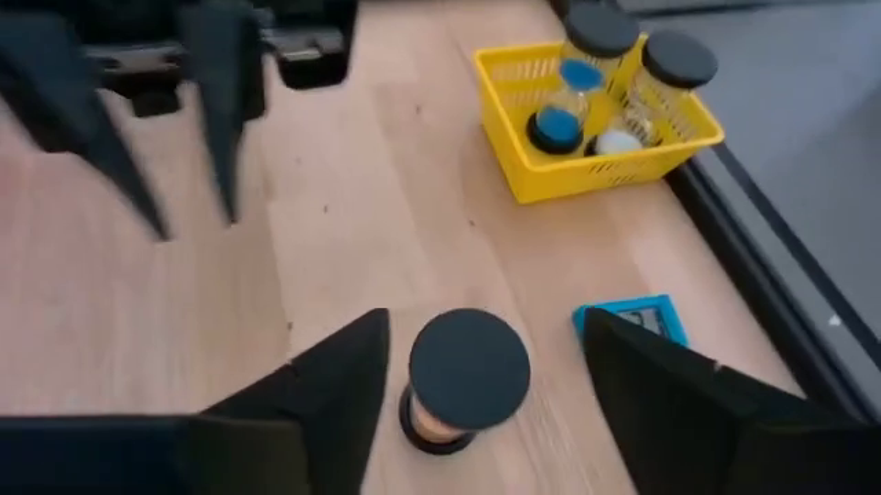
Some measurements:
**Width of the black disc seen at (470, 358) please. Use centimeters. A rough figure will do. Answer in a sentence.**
The span of the black disc seen at (470, 358) from edge to edge is 4 cm.

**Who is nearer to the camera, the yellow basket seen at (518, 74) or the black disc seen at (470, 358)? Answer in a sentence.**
In the depth comparison of the yellow basket seen at (518, 74) and the black disc seen at (470, 358), the closer one is the black disc.

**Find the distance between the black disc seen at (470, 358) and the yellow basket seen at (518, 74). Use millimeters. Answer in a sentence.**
The Euclidean distance from the black disc seen at (470, 358) to the yellow basket seen at (518, 74) measures 243 mm.

